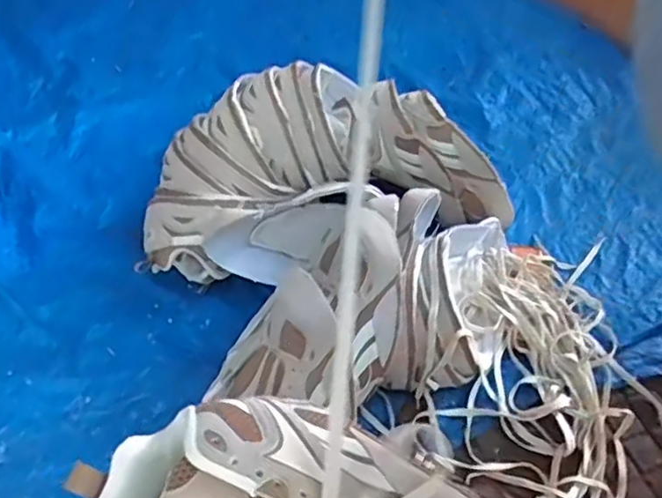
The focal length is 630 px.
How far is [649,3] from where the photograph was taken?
1.098 ft

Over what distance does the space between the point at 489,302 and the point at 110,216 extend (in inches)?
21.15

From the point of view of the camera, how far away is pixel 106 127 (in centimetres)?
98.3

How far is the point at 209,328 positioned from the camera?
31.56 inches

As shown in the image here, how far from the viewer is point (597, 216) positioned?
93.8cm

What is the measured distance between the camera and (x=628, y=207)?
93.5 centimetres

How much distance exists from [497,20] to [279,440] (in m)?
0.915

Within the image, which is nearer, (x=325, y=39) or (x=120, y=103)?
(x=120, y=103)

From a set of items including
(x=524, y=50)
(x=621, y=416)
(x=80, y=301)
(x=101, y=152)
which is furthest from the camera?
(x=524, y=50)

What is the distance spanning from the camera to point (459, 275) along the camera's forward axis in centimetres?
80.3

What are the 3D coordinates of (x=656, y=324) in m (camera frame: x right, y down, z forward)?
(0.430, 0.100, 0.843)

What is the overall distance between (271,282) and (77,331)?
258 mm

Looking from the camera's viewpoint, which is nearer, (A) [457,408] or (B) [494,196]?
(A) [457,408]

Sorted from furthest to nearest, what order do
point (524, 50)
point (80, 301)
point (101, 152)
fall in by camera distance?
point (524, 50), point (101, 152), point (80, 301)

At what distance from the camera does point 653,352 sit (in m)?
0.822

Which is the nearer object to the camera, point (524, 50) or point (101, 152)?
point (101, 152)

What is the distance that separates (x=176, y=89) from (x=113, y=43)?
17.2cm

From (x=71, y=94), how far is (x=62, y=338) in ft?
1.530

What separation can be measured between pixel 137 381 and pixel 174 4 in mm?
743

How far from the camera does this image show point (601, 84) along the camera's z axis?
1.072m

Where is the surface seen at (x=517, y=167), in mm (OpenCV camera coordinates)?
(287, -125, 982)

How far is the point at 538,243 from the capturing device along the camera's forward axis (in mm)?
908

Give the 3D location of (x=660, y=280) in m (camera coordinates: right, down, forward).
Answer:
(0.458, 0.044, 0.886)
